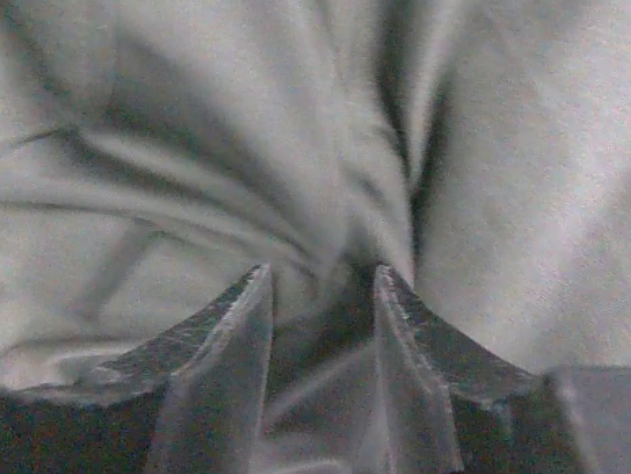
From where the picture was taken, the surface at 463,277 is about 6.0 inches away.
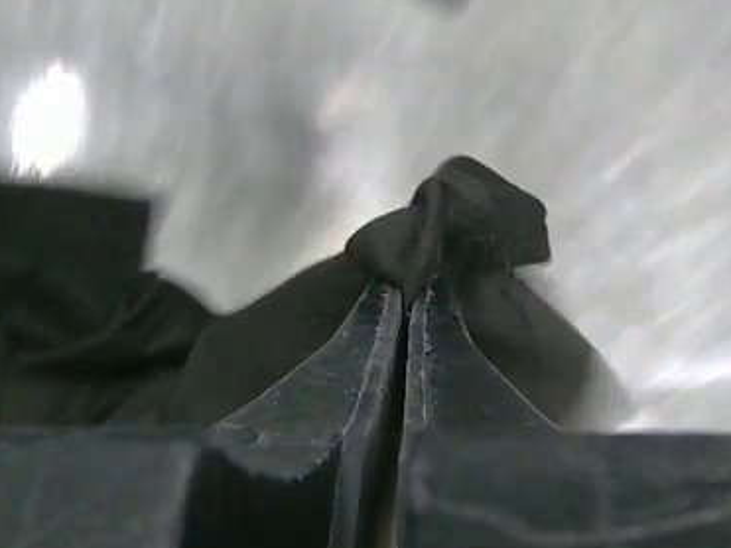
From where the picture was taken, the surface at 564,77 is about 21.1 inches away.
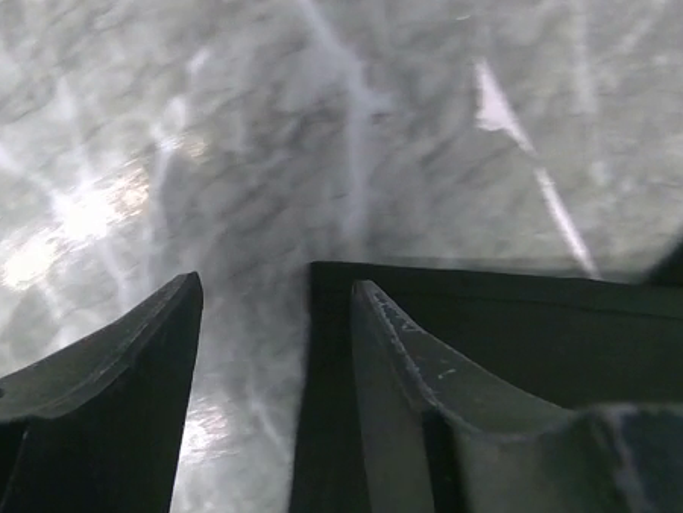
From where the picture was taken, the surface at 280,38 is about 6.2 inches away.
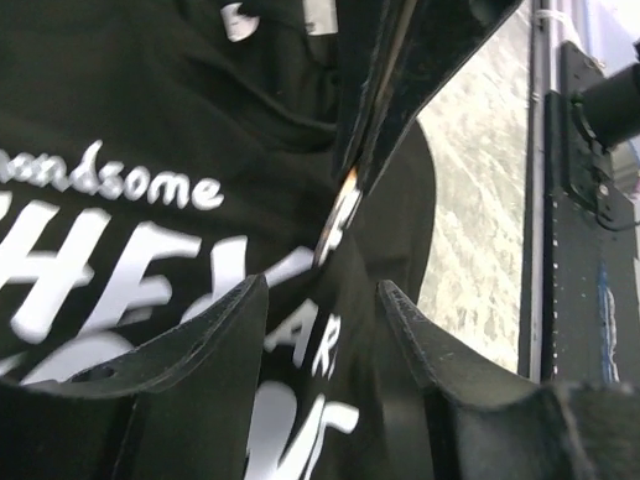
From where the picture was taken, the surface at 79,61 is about 8.4 inches away.
